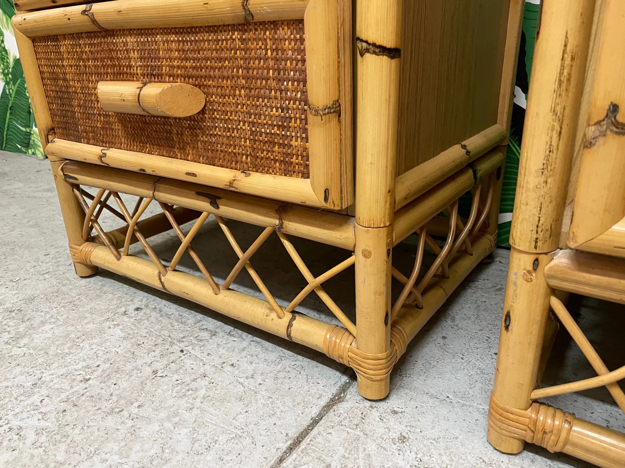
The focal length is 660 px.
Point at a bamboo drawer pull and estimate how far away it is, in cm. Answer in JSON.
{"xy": [150, 98], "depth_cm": 66.1}
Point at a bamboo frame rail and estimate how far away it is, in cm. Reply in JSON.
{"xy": [219, 203], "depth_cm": 72.2}
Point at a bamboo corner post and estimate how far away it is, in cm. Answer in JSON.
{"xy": [521, 337], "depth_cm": 57.3}
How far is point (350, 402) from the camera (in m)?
0.687
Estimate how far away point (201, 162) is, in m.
0.704
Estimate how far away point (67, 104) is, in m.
0.817
